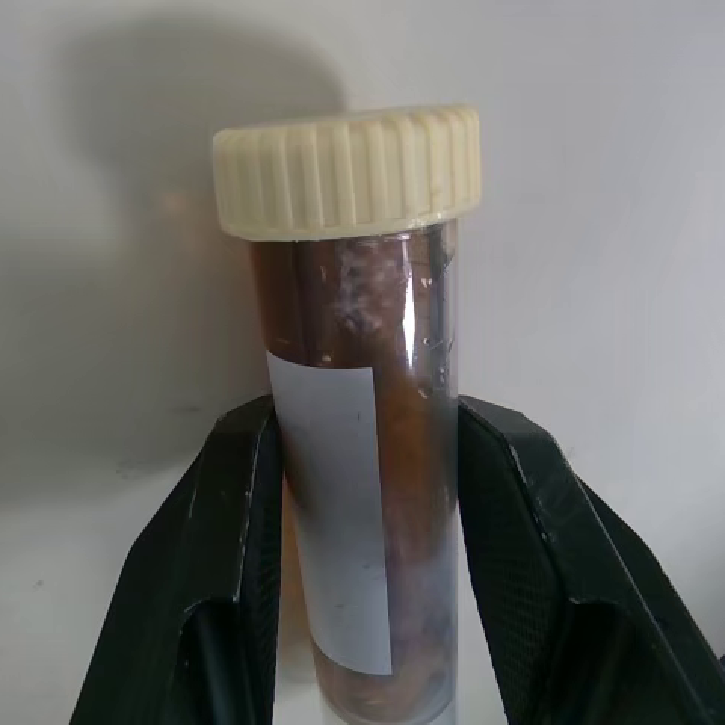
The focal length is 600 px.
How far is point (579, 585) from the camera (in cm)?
6.2
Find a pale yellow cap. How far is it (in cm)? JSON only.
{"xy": [394, 169], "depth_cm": 7.1}
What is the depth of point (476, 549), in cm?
9.1
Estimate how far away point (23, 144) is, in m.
0.080
